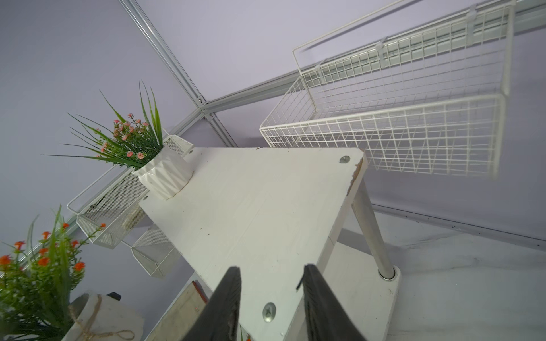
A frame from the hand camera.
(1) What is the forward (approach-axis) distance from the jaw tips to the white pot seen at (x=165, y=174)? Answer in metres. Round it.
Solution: 0.27m ahead.
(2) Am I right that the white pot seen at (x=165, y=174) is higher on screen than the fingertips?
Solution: Yes.
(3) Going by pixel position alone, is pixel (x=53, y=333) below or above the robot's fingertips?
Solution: Pixel (x=53, y=333) appears below the robot's fingertips in the photo.
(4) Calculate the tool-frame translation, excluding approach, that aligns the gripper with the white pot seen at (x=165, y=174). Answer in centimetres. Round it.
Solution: The alignment correction needed for the white pot seen at (x=165, y=174) in the end effector's frame is 21cm left and 10cm down.
